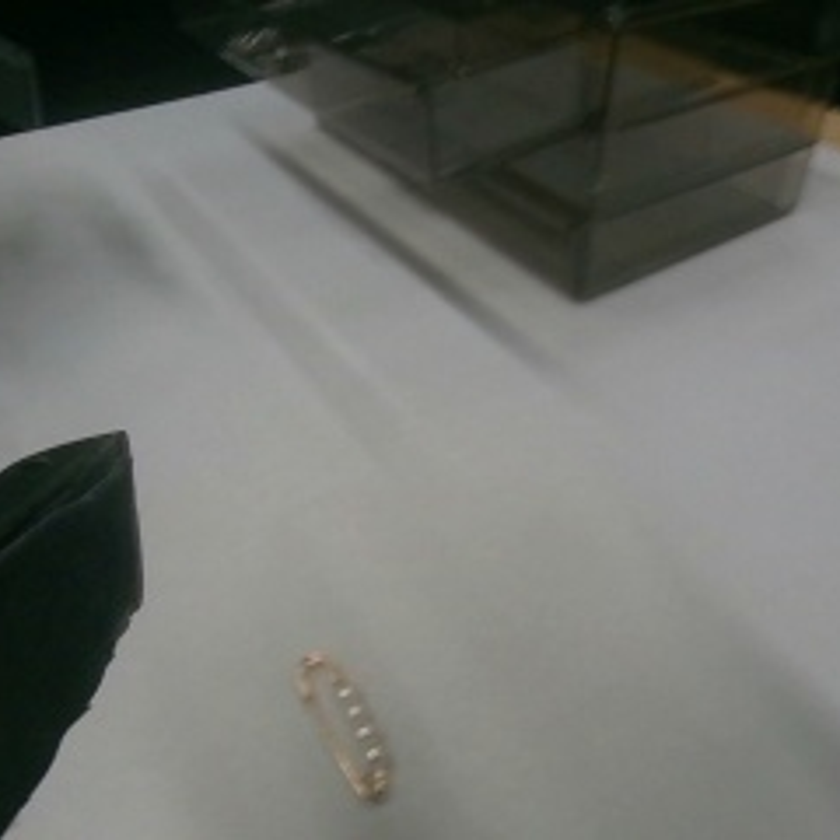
> need width of the small gold hair clip
roughly 0.013 m
> What's the real length of the small gold hair clip, longest dimension?
roughly 0.040 m
> So how far away from us is the small gold hair clip in this picture?
roughly 0.178 m
